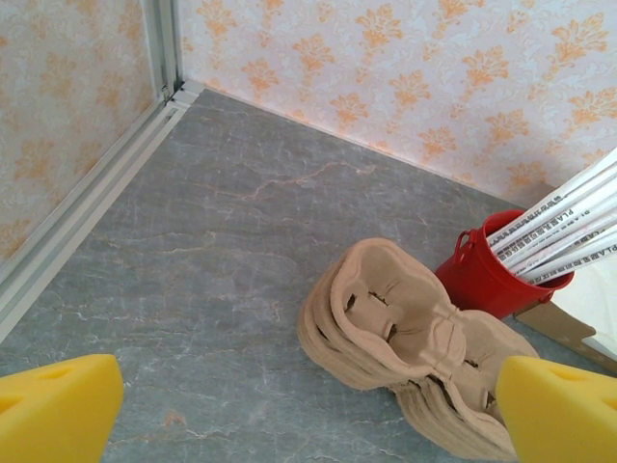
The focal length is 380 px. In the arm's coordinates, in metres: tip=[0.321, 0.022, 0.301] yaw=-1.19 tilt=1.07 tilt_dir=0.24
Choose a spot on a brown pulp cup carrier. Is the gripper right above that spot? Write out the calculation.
Brown pulp cup carrier: pixel (380, 323)
Going straight down, the gripper lands at: (231, 456)
Error right in the image ≈ 0.116 m
Error up in the image ≈ 0.100 m
Image right, in the arm's axes = (cos(yaw), sin(yaw)) = (cos(-1.19), sin(-1.19)) = (0.372, -0.928)
Image up, in the arm's axes = (-sin(yaw), cos(yaw)) = (0.928, 0.372)
Move = error right * image right + error up * image up = 0.116 * (0.372, -0.928) + 0.100 * (0.928, 0.372) = (0.136, -0.070) m
New position = tip + move = (0.321, 0.022) + (0.136, -0.070) = (0.457, -0.048) m
Distance to move = sqrt(0.136^2 + (-0.070)^2) = 0.153 m
Lined up (within 0.02 m)? 0.153 >= 0.02, so no
